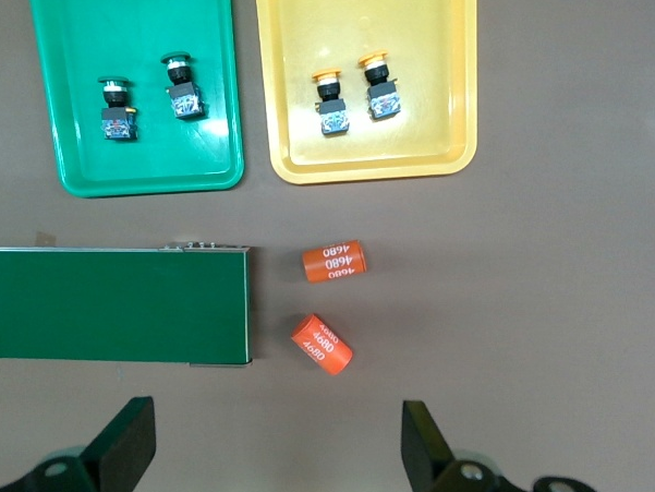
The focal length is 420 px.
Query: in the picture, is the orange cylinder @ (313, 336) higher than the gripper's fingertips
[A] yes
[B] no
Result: A
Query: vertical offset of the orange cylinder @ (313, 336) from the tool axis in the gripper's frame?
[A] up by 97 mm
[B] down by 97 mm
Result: B
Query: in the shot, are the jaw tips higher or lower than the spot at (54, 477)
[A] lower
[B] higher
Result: B
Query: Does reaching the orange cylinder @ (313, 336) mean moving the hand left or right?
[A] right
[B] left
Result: A
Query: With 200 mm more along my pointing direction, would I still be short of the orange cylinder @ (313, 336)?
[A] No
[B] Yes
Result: B
